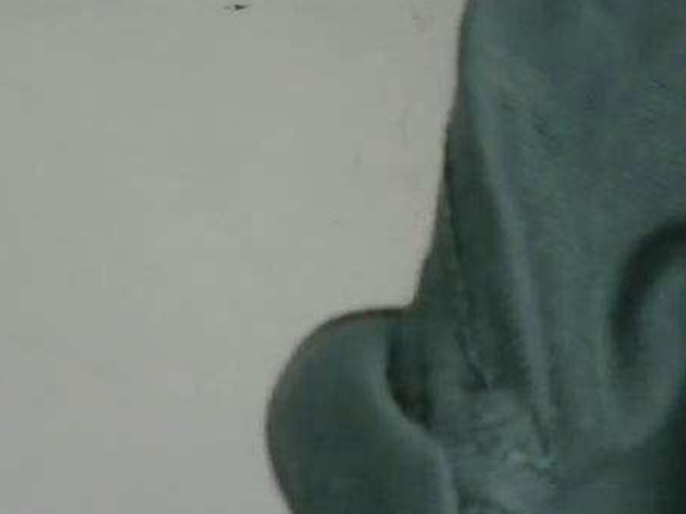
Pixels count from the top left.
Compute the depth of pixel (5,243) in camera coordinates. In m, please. 0.402 metres
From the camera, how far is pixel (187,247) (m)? 0.356 metres
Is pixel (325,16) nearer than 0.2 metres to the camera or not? No
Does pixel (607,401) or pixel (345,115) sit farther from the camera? Pixel (345,115)
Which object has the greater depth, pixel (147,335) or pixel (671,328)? Pixel (147,335)
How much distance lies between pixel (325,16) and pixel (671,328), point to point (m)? 0.123 metres
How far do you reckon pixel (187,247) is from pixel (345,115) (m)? 0.059 metres
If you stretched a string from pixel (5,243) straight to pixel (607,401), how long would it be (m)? 0.214 metres
